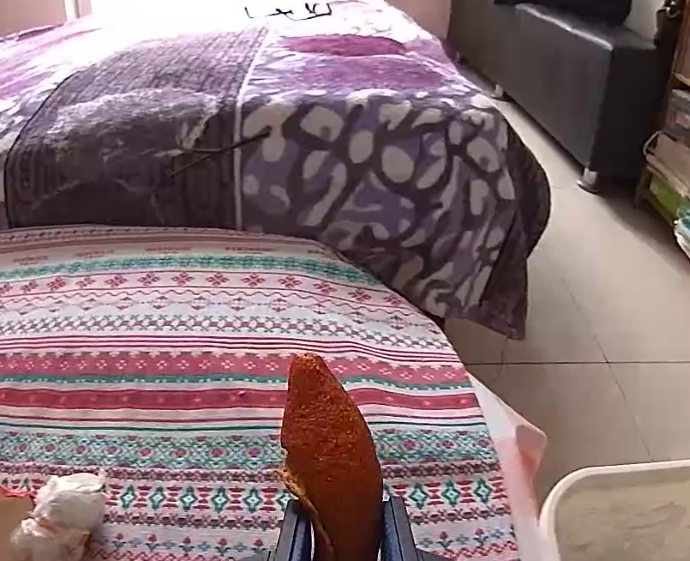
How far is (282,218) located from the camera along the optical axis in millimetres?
515

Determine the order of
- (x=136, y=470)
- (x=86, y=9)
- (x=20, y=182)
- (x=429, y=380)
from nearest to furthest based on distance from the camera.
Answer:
(x=136, y=470) → (x=429, y=380) → (x=20, y=182) → (x=86, y=9)

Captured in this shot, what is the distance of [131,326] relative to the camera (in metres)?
0.357

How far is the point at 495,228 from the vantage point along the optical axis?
526 mm

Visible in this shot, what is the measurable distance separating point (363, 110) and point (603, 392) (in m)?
0.504

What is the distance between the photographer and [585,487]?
0.273 m

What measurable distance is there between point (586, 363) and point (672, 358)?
0.179 meters

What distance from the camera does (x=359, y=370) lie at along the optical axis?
0.335 meters

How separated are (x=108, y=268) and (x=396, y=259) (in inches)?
10.70

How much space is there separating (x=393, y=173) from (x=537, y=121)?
3.732 feet

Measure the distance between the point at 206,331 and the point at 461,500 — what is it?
203 mm

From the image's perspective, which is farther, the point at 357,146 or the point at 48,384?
the point at 357,146

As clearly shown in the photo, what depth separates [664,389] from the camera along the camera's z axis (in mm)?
690

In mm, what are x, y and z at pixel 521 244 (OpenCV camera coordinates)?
(185, -42, 538)

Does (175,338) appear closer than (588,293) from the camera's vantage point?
Yes

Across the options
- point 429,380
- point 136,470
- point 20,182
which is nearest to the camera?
point 136,470

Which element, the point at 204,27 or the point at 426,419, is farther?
the point at 204,27

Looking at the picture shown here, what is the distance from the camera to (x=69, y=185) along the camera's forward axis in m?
0.490

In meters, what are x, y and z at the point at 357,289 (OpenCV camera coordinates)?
(0.010, 0.007, 0.433)

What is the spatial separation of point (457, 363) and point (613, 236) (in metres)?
0.859

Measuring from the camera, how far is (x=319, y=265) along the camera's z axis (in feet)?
1.452

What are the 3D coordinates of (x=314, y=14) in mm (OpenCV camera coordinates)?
(-63, -567, 1014)

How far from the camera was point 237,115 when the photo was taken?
50.4 cm
